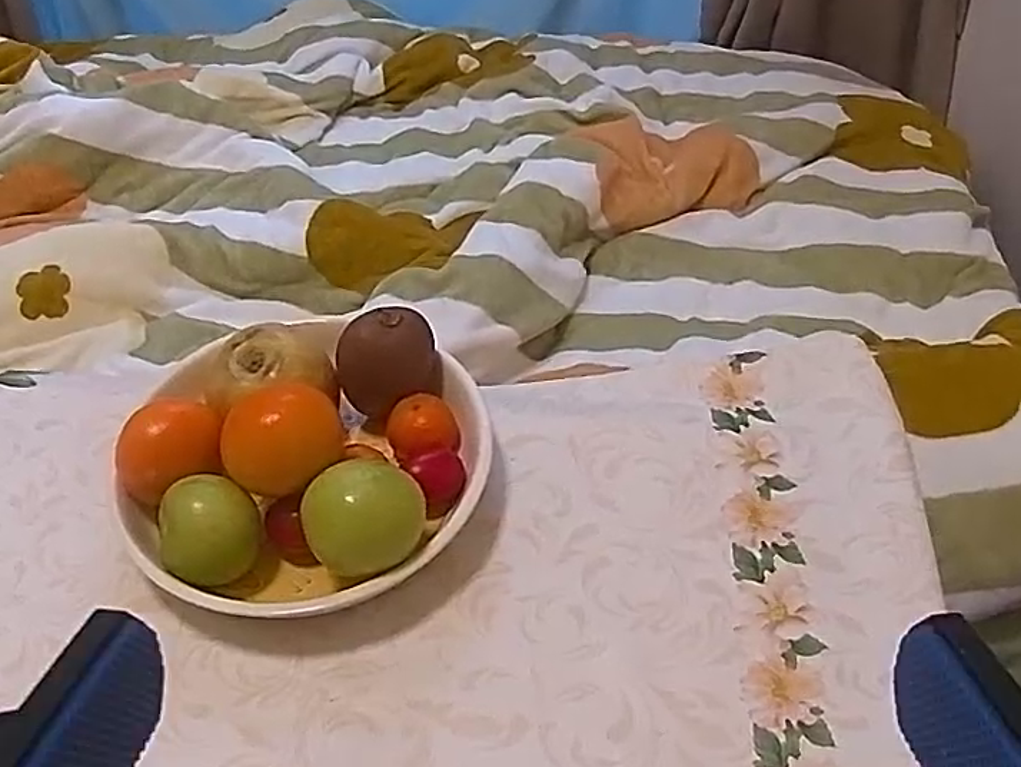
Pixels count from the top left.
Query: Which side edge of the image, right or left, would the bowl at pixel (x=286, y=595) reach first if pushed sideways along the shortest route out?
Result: left
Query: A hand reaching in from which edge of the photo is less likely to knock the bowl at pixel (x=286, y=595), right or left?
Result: right
